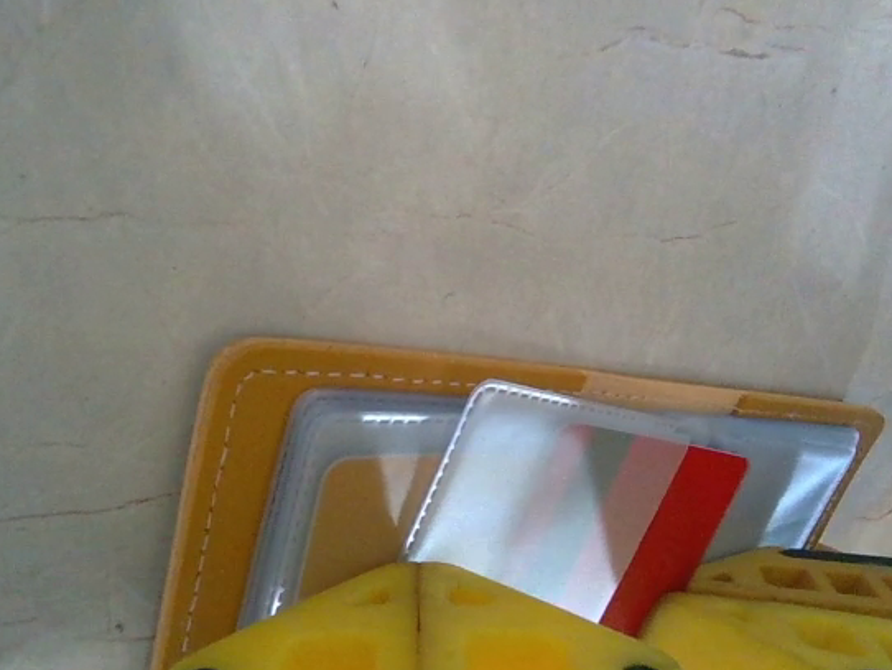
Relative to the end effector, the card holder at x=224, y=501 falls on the left.
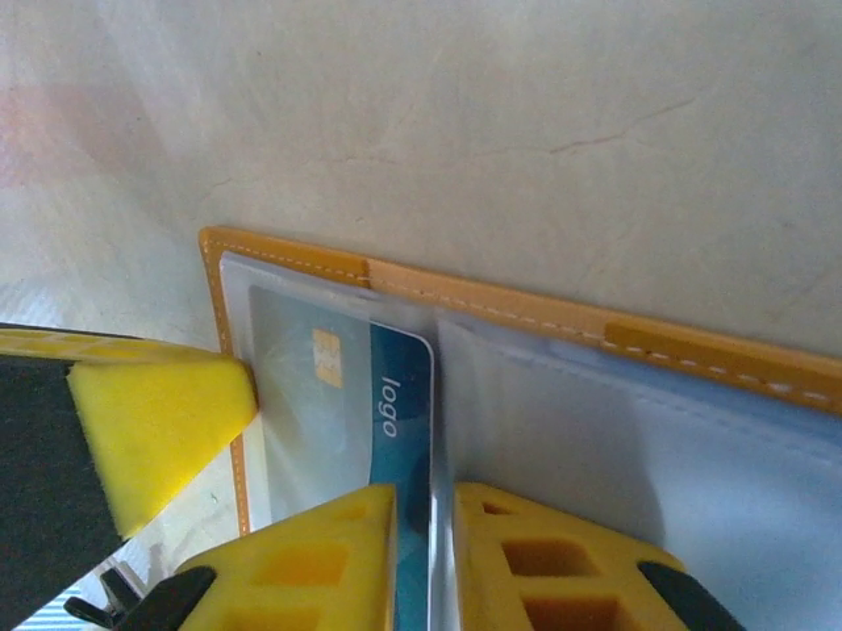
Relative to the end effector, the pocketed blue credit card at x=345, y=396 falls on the left.
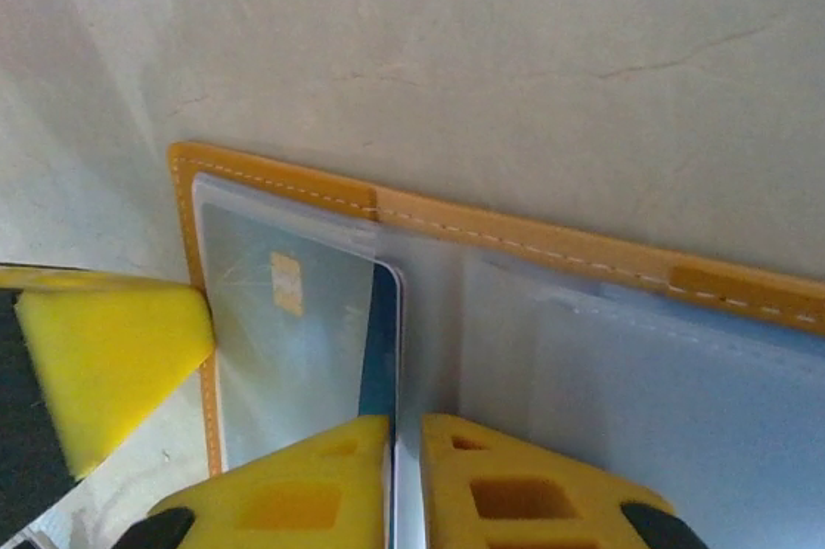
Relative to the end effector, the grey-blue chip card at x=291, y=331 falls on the left.
